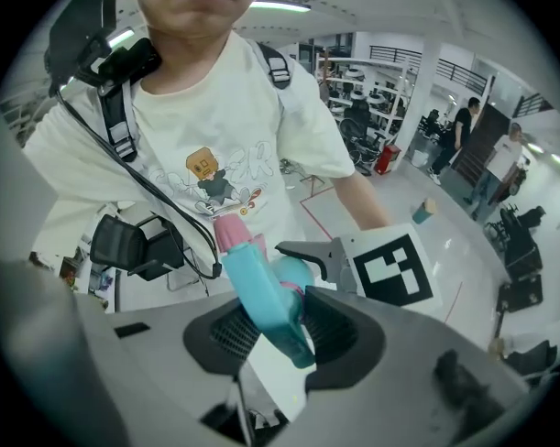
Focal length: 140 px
1. For this image, determine the depth of the spot at pixel [296, 146]. [mm] No need to be exact.
268
2. Depth reading at the spot at pixel [328, 207]? [mm] No need to be exact.
1733
3. distance camera the spot at pixel [240, 114]
[mm] No need to be exact.
167
